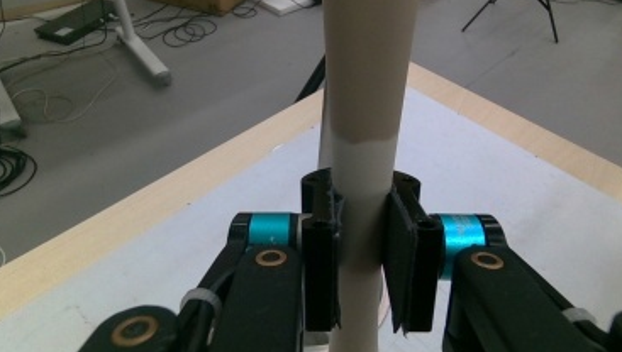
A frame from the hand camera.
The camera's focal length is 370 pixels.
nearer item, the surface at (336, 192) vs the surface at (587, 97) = the surface at (336, 192)
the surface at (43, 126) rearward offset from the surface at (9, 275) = 108 centimeters
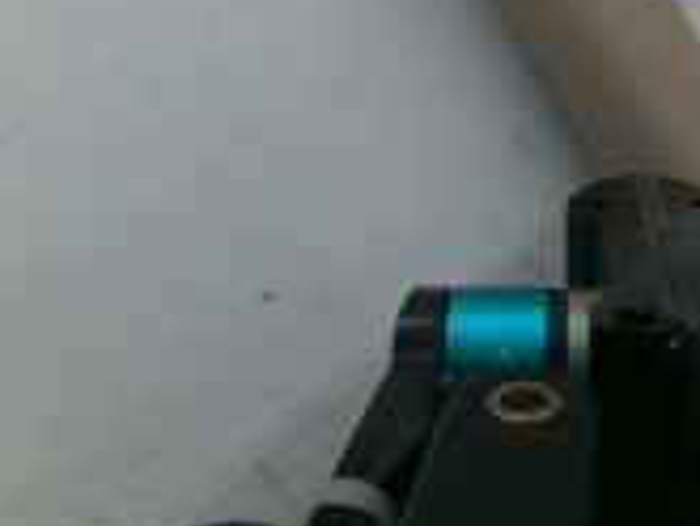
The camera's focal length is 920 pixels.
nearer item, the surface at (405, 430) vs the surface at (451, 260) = the surface at (405, 430)
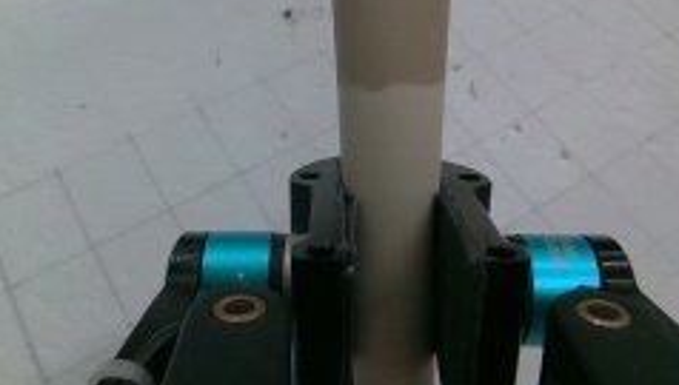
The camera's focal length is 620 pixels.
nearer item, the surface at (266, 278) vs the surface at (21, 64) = the surface at (266, 278)
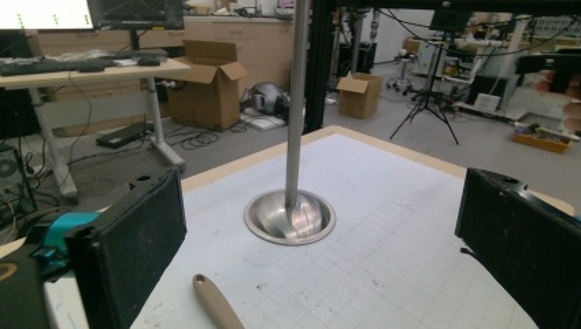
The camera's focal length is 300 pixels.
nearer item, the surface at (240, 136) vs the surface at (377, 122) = the surface at (240, 136)
